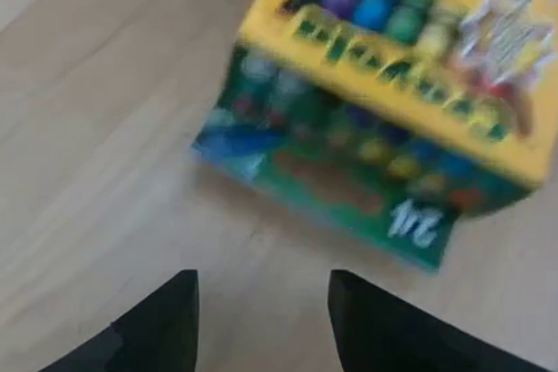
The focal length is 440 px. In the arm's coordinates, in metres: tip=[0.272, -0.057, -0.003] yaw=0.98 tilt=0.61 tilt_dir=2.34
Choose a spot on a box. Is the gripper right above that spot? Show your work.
Box: pixel (389, 111)
Where the gripper would land: (258, 294)
Offset right in the picture ≈ 0.020 m
Offset up in the picture ≈ 0.035 m
Picture right, in the arm's axes = (cos(yaw), sin(yaw)) = (cos(0.98), sin(0.98)) = (0.557, 0.830)
Picture up, in the arm's axes = (-sin(yaw), cos(yaw)) = (-0.830, 0.557)
Move = offset right · picture right + offset up · picture up = 0.020 · (0.557, 0.830) + 0.035 · (-0.830, 0.557) = (-0.018, 0.036) m
Target = tip + move = (0.272, -0.057) + (-0.018, 0.036) = (0.254, -0.021) m
Distance to move = √((-0.018)² + 0.036²) = 0.040 m
Lined up (within 0.02 m)? 0.040 ≥ 0.02, so no
